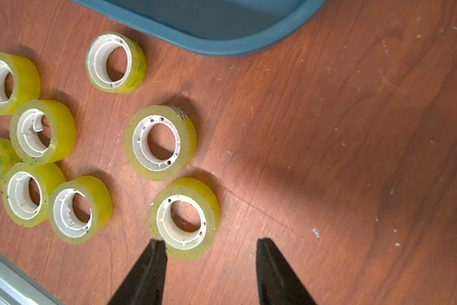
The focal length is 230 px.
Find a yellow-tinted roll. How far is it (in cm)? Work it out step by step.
Location: (0, 63)
Endpoints: (8, 54), (8, 114)
Size in pixels = 114 - 54 = 60 px
Actual size ≈ 4.5 cm
Depth = focal length · actual size / size in pixels = 230 · 4.5 / 60 = 17.2 cm
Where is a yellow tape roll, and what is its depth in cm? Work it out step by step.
Location: (34, 154)
Endpoints: (10, 134), (75, 129)
Size in pixels = √((75 - 10)² + (134 - 129)²) = 65 px
Actual size ≈ 5.0 cm
Depth = focal length · actual size / size in pixels = 230 · 5.0 / 65 = 17.7 cm
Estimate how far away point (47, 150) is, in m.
0.177
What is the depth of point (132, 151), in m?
0.160
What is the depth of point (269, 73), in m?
0.153
